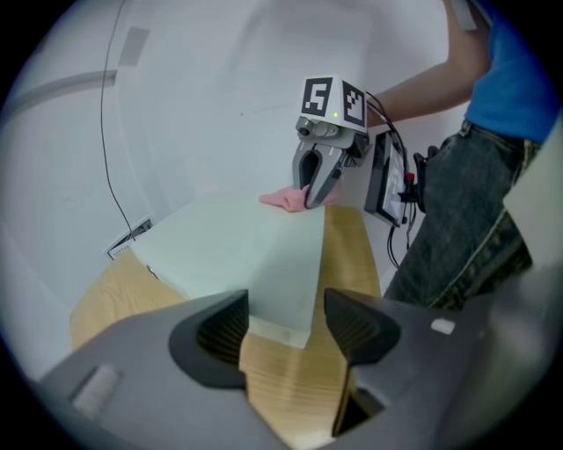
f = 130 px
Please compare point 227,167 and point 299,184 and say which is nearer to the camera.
point 299,184
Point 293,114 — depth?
254 mm
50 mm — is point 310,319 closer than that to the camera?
no
